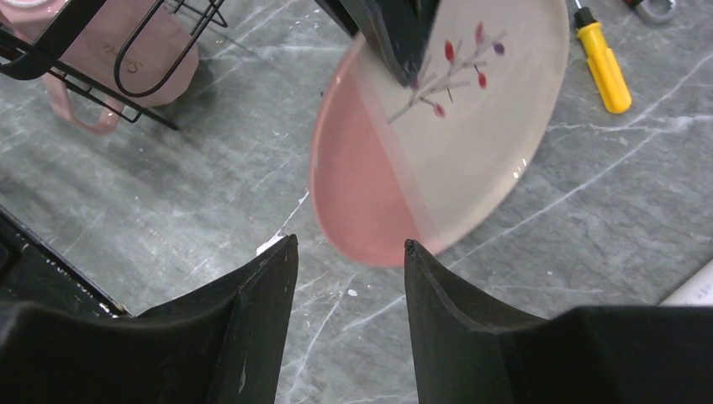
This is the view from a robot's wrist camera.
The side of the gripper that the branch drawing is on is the right.
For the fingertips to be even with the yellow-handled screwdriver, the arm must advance 8 inches.
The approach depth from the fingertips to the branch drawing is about 4 inches.
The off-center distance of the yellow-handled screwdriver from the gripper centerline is 8 inches right.
